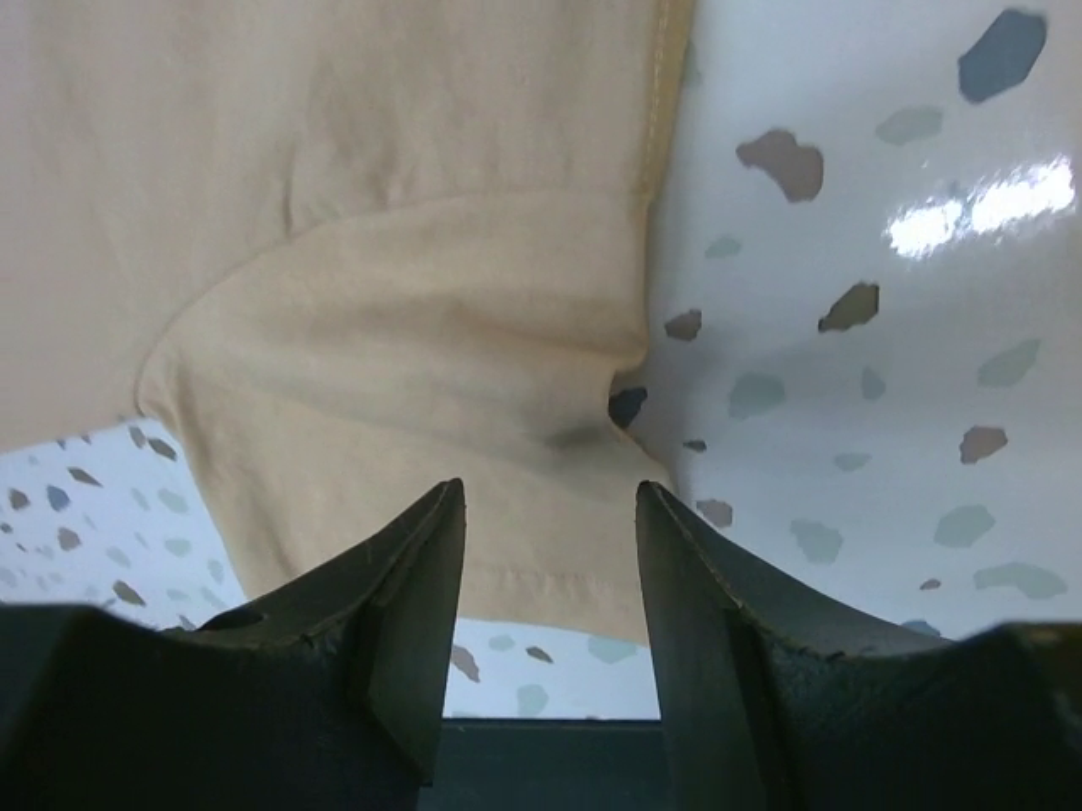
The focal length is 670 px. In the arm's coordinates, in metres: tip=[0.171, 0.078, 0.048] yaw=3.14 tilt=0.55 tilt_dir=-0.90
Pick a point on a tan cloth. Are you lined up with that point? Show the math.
Tan cloth: at (325, 235)
Where the gripper would land: (597, 427)
Error right in the image: about -0.084 m
Error up in the image: about 0.045 m
Image right, in the arm's axes = (cos(yaw), sin(yaw)) = (cos(3.14), sin(3.14)) = (-1.000, 0.002)
Image up, in the arm's axes = (-sin(yaw), cos(yaw)) = (-0.002, -1.000)
Move = error right * image right + error up * image up = -0.084 * (-1.000, 0.002) + 0.045 * (-0.002, -1.000) = (0.084, -0.045) m
New position = tip + move = (0.171, 0.078) + (0.084, -0.045) = (0.255, 0.033) m
Distance to move = sqrt(0.084^2 + (-0.045)^2) = 0.095 m
Lined up (within 0.02 m)? 0.095 >= 0.02, so no
